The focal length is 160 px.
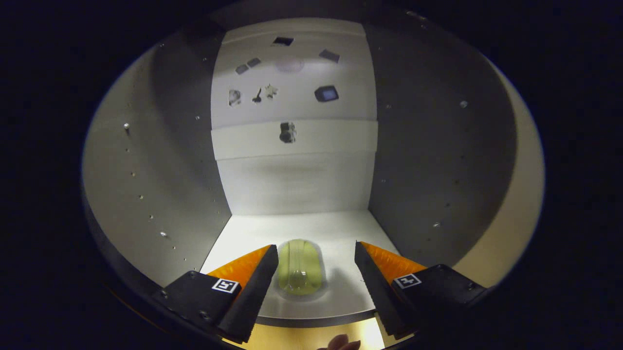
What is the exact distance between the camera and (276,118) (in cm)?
28.4

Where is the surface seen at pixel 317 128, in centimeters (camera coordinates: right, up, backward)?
(0.3, 12.0, -29.8)

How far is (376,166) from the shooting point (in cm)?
33.2

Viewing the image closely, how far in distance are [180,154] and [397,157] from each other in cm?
36.3

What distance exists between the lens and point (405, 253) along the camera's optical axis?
22.2cm

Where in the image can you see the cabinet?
(302, 228)

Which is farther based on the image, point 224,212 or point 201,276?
point 224,212

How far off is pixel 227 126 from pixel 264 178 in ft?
0.50

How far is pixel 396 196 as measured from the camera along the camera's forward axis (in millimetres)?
261

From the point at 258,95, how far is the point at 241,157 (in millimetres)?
153

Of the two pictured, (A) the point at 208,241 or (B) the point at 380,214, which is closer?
(A) the point at 208,241

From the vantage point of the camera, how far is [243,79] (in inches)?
9.36

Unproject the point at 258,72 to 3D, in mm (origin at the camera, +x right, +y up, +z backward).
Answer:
(-116, 255, -235)

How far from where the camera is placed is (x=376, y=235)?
292 millimetres

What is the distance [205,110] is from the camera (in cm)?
23.4

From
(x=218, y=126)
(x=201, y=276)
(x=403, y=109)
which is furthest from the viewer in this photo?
(x=218, y=126)

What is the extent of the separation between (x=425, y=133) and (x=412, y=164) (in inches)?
2.38

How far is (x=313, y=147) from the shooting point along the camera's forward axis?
31.3 cm
